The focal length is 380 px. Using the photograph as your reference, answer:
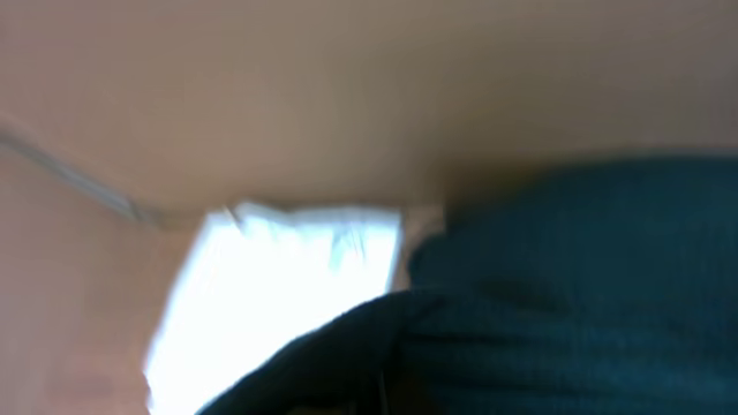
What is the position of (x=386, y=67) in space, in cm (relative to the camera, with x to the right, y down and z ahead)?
(1.3, -11.2, 29.8)

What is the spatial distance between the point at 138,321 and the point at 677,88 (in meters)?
0.718

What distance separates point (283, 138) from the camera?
0.403 meters

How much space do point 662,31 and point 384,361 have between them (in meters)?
0.307

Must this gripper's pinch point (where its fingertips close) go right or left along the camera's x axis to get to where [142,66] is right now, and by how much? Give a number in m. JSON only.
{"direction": "left", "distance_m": 0.193}

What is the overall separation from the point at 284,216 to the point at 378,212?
0.480ft

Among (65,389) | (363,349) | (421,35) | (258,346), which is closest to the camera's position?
(363,349)

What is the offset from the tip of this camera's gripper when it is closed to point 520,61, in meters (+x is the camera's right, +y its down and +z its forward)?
(0.116, -0.146, 0.189)

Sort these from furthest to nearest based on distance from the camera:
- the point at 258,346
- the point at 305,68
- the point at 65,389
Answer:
the point at 65,389
the point at 258,346
the point at 305,68

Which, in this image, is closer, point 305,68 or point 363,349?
point 363,349

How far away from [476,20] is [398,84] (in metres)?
0.082

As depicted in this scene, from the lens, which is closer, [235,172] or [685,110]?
[685,110]

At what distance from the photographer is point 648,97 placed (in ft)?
1.025

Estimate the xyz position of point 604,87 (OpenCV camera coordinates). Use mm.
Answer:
(192, -99, 304)

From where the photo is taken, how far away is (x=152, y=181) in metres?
0.532

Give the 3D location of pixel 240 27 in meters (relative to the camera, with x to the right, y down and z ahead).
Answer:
(-0.095, -0.132, 0.271)

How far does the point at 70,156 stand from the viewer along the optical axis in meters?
0.487

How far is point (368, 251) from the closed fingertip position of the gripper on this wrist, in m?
0.349

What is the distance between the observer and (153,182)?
0.536 meters

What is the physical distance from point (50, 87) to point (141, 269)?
1.163ft

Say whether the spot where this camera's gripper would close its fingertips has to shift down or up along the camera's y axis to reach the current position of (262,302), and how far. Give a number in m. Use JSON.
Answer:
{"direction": "down", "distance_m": 0.074}

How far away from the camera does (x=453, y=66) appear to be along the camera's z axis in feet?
0.961

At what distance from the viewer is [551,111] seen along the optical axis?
0.335 m

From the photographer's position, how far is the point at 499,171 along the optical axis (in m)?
0.433

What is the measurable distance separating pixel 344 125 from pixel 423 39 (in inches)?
4.96

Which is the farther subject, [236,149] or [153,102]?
[236,149]

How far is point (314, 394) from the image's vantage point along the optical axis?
6.0 centimetres
